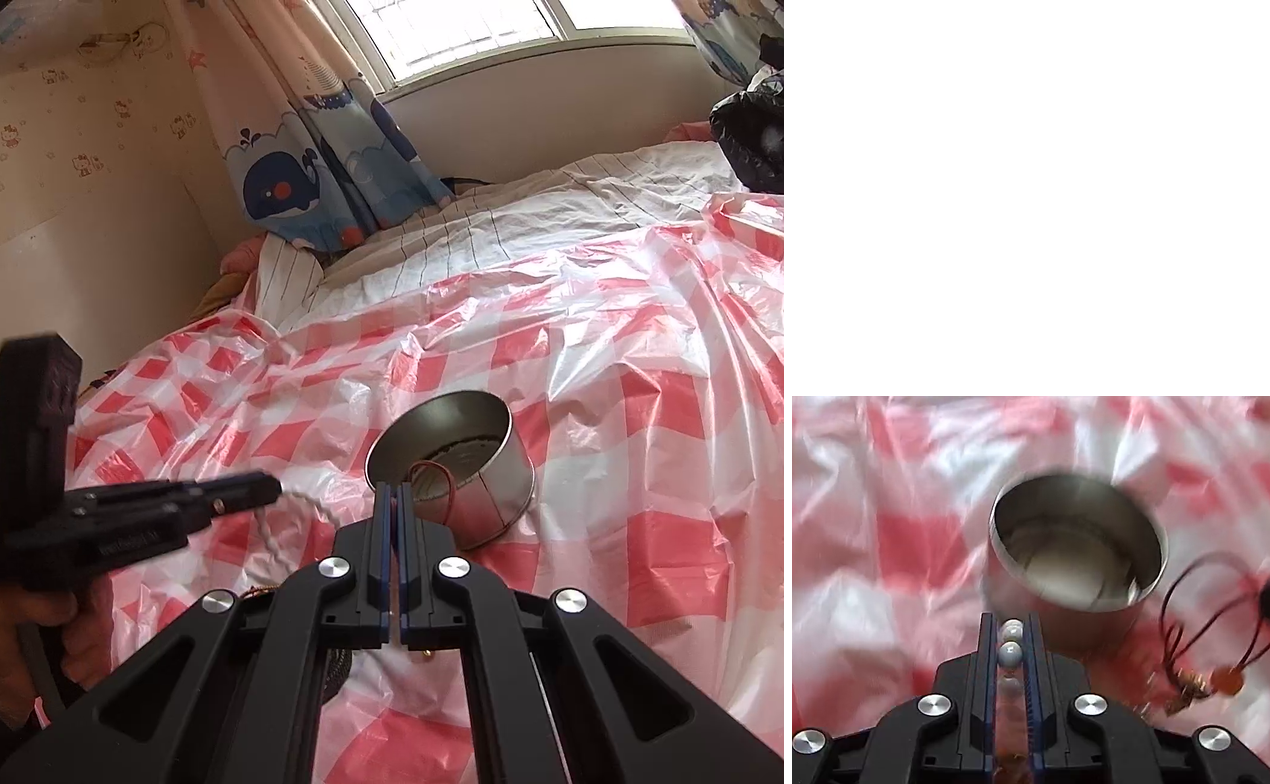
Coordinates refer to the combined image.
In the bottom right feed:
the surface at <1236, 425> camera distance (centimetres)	38.1
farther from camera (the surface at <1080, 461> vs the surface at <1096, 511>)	surface at <1080, 461>
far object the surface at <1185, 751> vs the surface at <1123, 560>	surface at <1123, 560>
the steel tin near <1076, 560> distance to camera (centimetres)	24.7
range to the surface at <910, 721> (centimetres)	7.7
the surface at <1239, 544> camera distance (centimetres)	27.4
